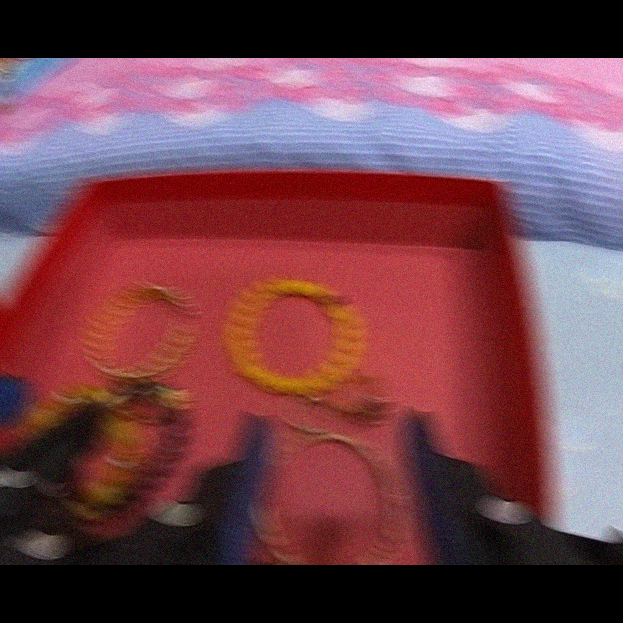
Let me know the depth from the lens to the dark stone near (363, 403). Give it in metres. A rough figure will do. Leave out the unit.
0.18
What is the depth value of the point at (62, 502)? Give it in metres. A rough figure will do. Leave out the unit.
0.16
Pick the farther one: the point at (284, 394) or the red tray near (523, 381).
point at (284, 394)
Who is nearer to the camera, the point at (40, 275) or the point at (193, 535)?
point at (193, 535)
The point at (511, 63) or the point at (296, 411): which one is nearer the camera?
point at (296, 411)
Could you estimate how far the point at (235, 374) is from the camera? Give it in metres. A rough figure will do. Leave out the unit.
0.21
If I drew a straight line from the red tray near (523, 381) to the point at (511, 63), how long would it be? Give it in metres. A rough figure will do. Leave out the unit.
0.33
